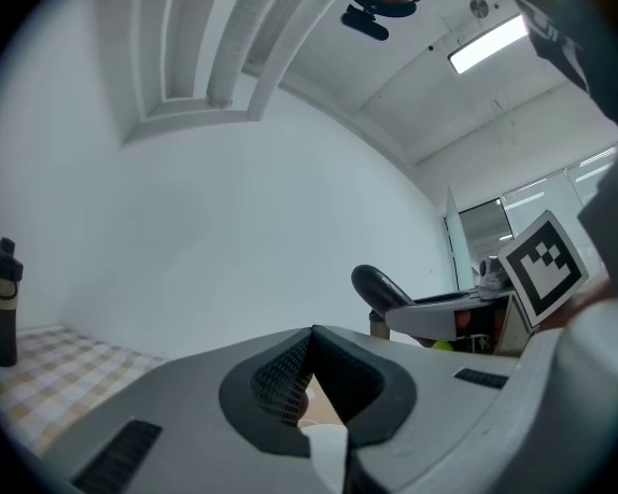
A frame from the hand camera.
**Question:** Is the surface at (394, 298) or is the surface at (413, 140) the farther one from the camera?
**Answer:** the surface at (413, 140)

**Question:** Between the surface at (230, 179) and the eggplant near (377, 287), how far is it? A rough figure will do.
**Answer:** ~25 inches

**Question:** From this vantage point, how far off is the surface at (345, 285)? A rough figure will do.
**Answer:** ~30 inches

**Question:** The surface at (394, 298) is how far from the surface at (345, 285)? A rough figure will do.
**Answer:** ~24 inches

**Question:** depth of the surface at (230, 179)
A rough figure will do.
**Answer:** ~23 inches

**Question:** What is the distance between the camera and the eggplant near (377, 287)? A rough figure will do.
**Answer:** ~7 inches

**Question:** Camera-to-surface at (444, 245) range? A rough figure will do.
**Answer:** ~66 inches

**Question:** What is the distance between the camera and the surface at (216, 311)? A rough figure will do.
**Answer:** ~19 inches

